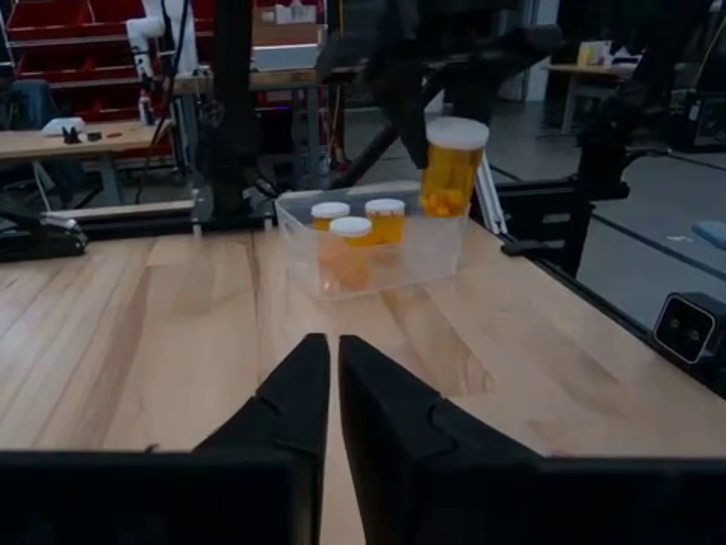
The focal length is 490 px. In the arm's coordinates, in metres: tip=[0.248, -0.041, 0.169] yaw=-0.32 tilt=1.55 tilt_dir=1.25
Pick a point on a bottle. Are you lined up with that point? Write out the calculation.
Bottle: at (456, 167)
Where the gripper would land, going straight down: below the picture
Gap right in the picture ≈ 0.113 m
Gap up in the picture ≈ 0.294 m
Picture right, in the arm's axes = (cos(yaw), sin(yaw)) = (cos(-0.32), sin(-0.32)) = (0.949, -0.315)
Picture up, in the arm's axes = (-sin(yaw), cos(yaw)) = (0.315, 0.949)
Move = gap right × picture right + gap up × picture up = 0.113 × (0.949, -0.315) + 0.294 × (0.315, 0.949) = (0.200, 0.243) m
Target = tip + move = (0.248, -0.041) + (0.200, 0.243) = (0.448, 0.202) m
Length of the move = √(0.200² + 0.243²) = 0.315 m
Lined up (within 0.02 m)? 0.315 ≥ 0.02, so no
